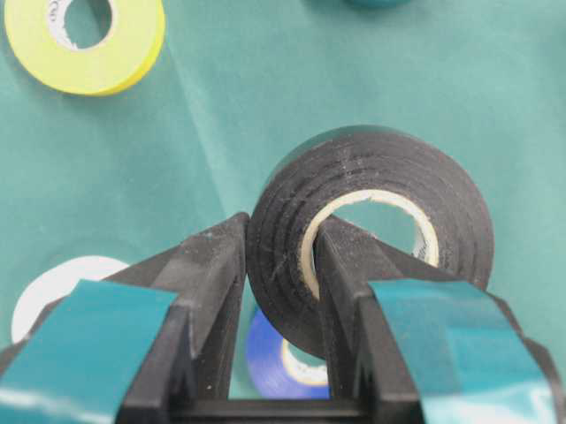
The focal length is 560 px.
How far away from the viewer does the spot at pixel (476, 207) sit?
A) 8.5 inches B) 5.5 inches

B

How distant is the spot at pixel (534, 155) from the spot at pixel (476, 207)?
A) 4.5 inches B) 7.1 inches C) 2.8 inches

B

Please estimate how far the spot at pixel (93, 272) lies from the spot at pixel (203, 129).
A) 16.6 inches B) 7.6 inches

B

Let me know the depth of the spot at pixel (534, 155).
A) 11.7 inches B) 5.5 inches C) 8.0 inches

A

